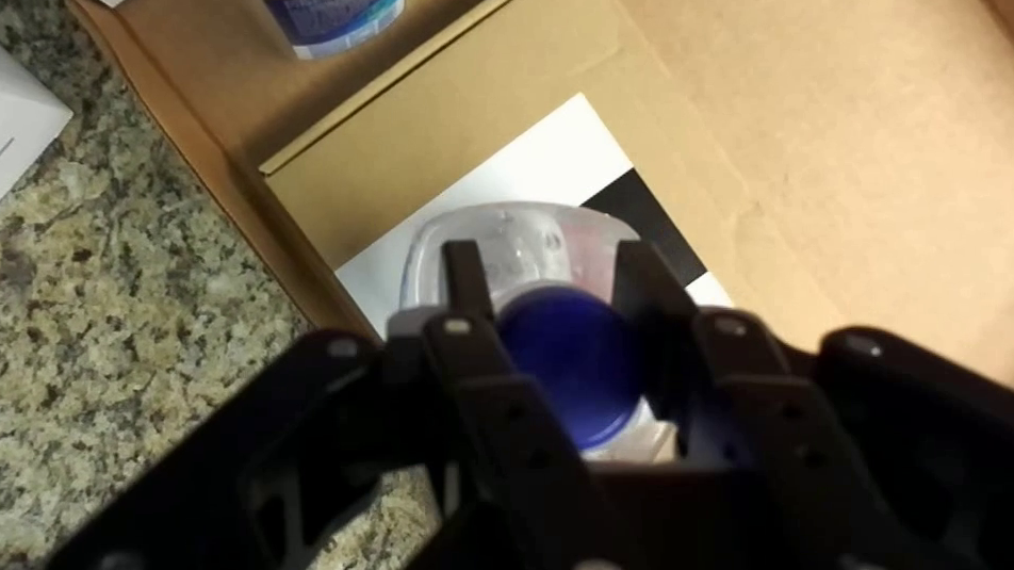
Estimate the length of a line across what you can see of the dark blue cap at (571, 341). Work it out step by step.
Physical size ≈ 2.9 cm
Endpoints: (532, 291), (629, 417)
Size in pixels = sqrt((629 - 532)^2 + (417 - 291)^2) = 159 px
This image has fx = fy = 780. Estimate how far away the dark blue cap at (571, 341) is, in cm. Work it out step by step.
Depth = focal length * physical size / size in pixels = 780 * 2.9 / 159 = 14.2 cm
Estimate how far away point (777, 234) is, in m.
0.33
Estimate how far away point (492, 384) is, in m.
0.10
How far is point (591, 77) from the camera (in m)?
0.32
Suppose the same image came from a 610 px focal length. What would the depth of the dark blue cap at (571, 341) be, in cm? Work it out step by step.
Depth = focal length * physical size / size in pixels = 610 * 2.9 / 159 = 11.1 cm
